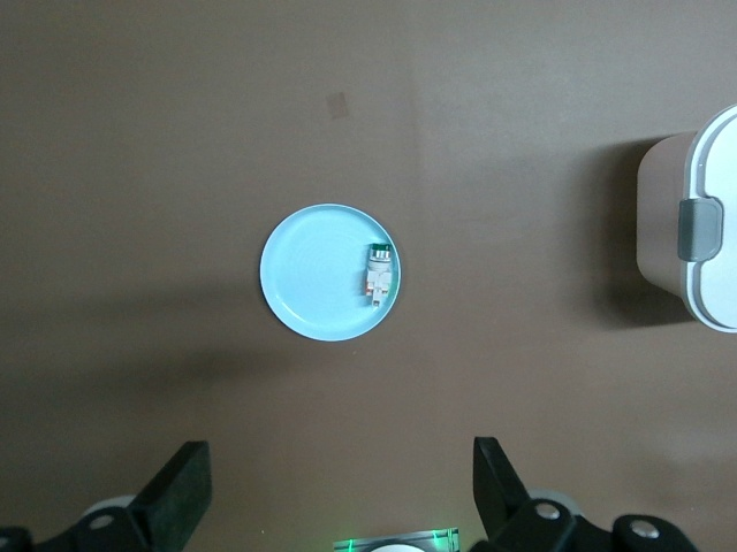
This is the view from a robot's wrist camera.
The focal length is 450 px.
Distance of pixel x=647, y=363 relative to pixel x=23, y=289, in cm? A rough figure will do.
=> About 87 cm, straight-line.
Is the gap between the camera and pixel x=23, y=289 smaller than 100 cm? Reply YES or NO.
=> YES
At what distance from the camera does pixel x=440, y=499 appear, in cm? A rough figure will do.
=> Maybe 67 cm.
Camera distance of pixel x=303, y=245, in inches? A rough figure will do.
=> 23 in.
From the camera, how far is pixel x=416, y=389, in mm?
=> Looks like 637 mm.
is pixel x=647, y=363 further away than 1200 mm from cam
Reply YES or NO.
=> NO
